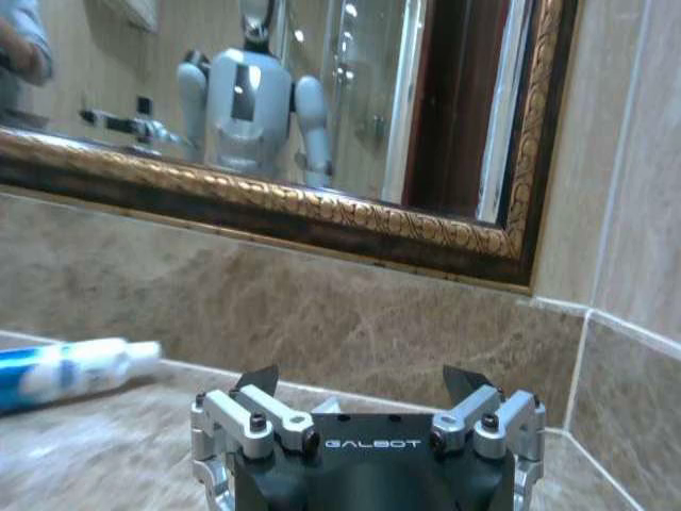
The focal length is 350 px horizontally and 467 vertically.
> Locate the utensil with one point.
Utensil not found
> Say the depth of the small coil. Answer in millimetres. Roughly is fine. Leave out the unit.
Not in frame
> Please report the distance between the lens and pixel [599, 115]. Answer in millimetres. Roughly is fine. Leave out the unit.
418
> Tell me which of pixel [633, 253] and the blue-marked tube is more distant from the lens.
pixel [633, 253]
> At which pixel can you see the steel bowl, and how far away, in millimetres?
Not in frame
